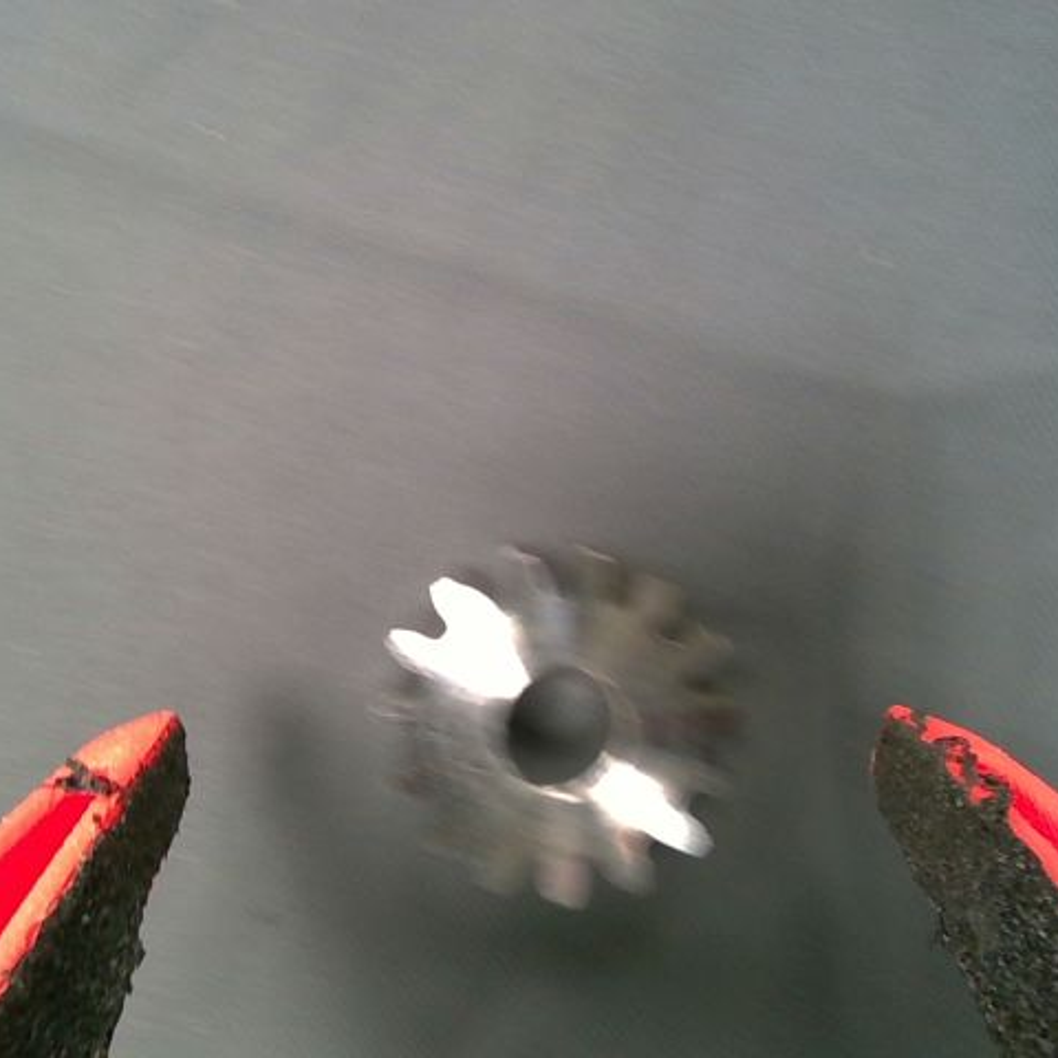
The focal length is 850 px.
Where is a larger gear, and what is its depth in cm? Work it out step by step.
Pixel: (563, 715)
Edge pixels: (407, 732), (731, 720)
Span in the image = √((731 − 407)² + (732 − 720)²) = 324 px
Physical span ≈ 4.8 cm
Distance from the camera = focal length × physical span / span in the image = 850 × 4.8 / 324 = 12.6 cm
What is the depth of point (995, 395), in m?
0.13
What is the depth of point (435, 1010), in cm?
12.7
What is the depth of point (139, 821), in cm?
8.2
